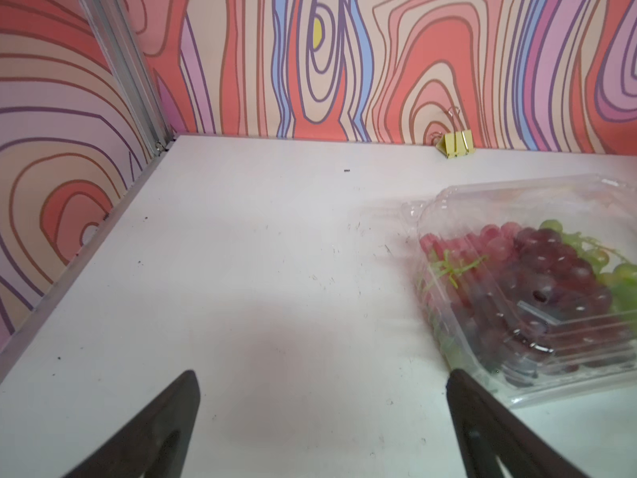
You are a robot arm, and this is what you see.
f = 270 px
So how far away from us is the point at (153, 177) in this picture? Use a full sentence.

Measured from the camera, the point at (153, 177) is 14.8 inches away.

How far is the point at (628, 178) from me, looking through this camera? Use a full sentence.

The point at (628, 178) lies at roughly 15.2 inches from the camera.

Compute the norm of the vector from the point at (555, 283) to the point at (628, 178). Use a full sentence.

The point at (555, 283) and the point at (628, 178) are 14.2 inches apart.

